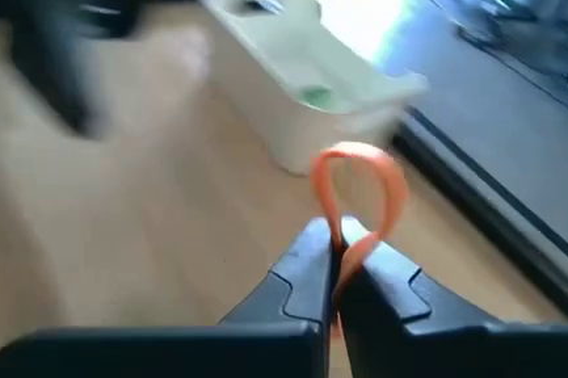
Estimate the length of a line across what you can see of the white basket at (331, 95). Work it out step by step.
Physical span ≈ 19.9 cm
Edge pixels: (210, 14), (382, 144)
Apparent span = √((382 − 210)² + (144 − 14)²) = 216 px
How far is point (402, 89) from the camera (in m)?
0.367
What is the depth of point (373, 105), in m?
0.346
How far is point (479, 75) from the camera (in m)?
2.509
